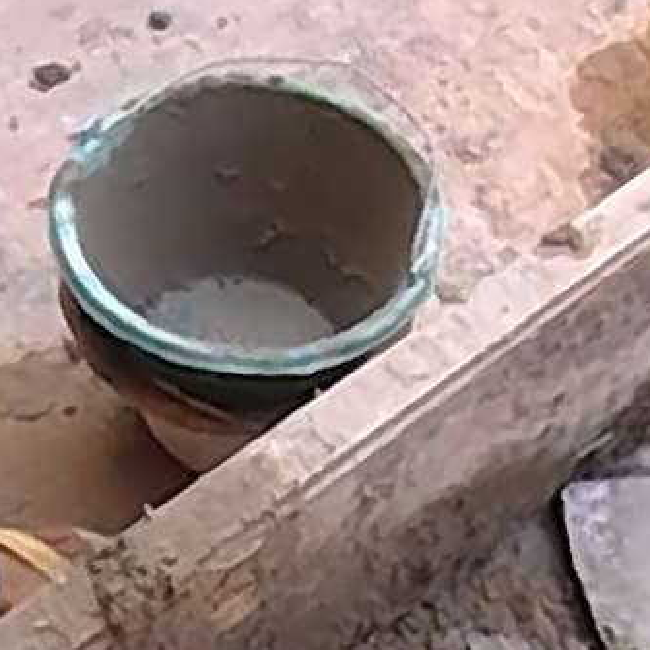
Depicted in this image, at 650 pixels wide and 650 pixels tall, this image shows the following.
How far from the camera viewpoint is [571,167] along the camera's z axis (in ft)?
4.436

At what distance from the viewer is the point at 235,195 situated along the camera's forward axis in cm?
111.9

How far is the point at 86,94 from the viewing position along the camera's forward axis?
1.375 metres

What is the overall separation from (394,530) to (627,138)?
23.87 inches

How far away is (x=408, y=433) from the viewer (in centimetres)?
80.7

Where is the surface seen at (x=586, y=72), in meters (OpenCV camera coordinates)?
(0.265, -0.255, 1.460)

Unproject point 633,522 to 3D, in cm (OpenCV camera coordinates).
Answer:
(23.7, 15.3, 109.8)

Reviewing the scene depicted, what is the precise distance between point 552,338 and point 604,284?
4.8 cm

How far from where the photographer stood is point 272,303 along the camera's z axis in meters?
1.163

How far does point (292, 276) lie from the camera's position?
1.151 metres

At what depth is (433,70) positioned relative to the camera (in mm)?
1426

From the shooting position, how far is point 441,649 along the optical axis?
3.283 feet

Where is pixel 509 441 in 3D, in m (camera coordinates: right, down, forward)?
(0.123, 0.078, 0.951)

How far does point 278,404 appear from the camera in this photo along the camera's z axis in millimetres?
948
